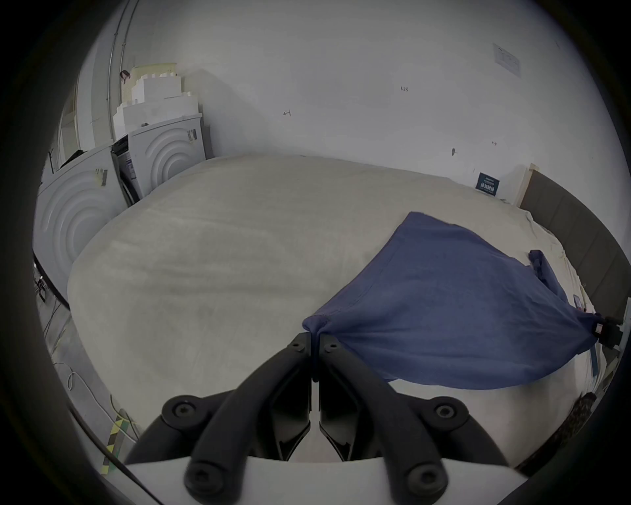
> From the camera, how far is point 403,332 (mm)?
198
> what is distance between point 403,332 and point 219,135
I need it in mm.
1500
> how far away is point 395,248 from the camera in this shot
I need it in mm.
325
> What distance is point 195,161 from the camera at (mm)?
967
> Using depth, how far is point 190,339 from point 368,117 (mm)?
1135
